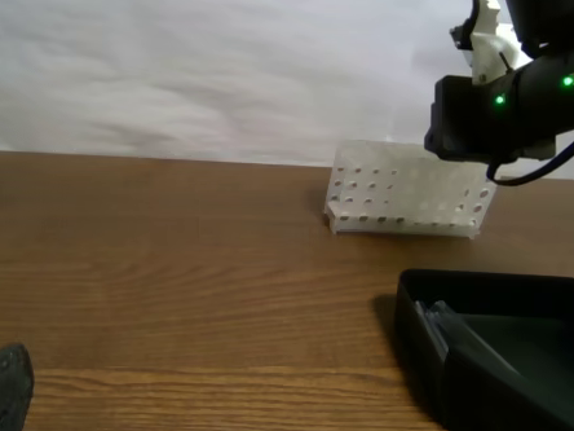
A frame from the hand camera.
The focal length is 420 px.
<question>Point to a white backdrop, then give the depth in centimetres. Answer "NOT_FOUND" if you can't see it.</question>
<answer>(87, 61), 52.9cm</answer>
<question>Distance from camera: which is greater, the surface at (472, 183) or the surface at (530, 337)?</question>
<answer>the surface at (472, 183)</answer>
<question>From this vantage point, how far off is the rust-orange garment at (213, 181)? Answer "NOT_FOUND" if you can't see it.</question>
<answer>NOT_FOUND</answer>
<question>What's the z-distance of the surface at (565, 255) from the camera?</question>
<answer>52.8cm</answer>
